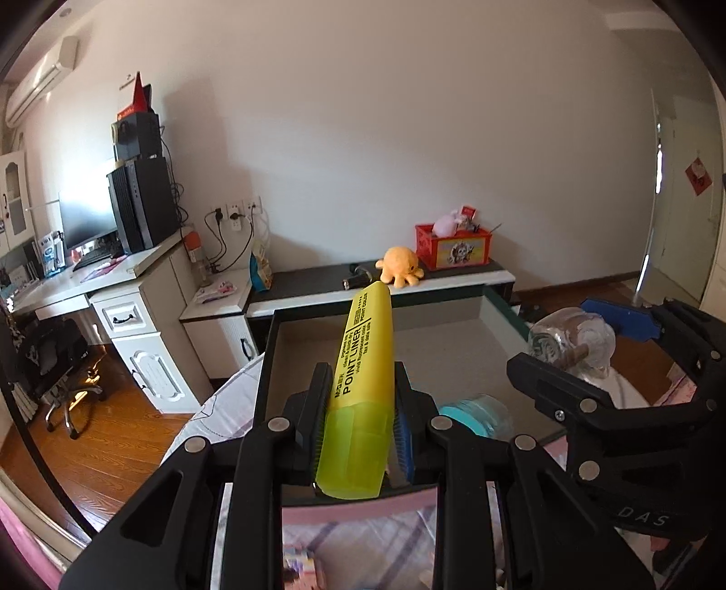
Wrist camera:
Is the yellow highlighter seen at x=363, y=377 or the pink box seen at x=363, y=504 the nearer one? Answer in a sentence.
The yellow highlighter is nearer the lens.

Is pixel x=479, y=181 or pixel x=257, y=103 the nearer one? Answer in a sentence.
Pixel x=257, y=103 is nearer the lens.

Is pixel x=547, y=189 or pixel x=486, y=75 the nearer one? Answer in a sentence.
Pixel x=486, y=75 is nearer the lens.

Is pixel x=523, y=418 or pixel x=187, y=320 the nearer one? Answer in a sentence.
Pixel x=523, y=418 is nearer the lens.

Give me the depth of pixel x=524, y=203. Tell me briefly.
Roughly 1.378 metres.

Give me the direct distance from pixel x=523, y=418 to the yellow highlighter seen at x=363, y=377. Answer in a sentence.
It's about 0.228 metres.

